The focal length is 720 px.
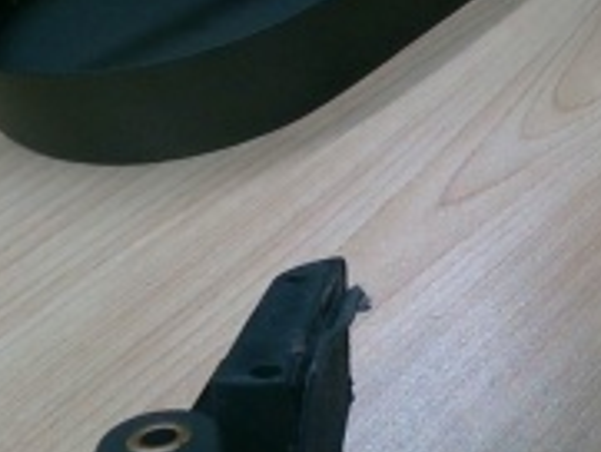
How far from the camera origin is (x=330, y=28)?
20.3 centimetres

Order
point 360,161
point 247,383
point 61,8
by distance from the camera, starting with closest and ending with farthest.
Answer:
point 247,383, point 360,161, point 61,8

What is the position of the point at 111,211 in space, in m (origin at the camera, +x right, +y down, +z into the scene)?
(-0.049, -0.004, 0.206)

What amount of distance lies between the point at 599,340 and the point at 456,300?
0.03 m

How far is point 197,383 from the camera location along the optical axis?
161 millimetres

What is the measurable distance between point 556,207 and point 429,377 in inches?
2.17

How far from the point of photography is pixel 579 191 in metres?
0.17

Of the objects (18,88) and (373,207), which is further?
(18,88)

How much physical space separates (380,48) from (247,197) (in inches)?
2.48

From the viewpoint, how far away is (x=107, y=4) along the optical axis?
0.907 ft

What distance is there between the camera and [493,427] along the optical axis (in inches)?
5.37

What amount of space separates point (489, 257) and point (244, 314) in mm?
59

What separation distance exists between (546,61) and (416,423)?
0.12 m

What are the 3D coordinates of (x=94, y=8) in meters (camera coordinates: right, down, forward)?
(-0.070, -0.076, 0.276)

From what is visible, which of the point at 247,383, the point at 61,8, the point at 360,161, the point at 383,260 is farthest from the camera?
the point at 61,8

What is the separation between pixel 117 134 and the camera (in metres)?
0.21

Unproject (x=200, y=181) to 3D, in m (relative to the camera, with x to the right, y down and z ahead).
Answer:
(-0.026, -0.012, 0.205)

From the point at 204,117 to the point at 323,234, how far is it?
4.9cm

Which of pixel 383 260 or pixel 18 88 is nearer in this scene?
pixel 383 260

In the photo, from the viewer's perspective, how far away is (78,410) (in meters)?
0.16

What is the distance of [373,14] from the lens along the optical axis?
210 mm

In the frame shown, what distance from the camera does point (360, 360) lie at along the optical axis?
15.4cm

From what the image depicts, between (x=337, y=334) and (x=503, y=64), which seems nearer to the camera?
(x=337, y=334)
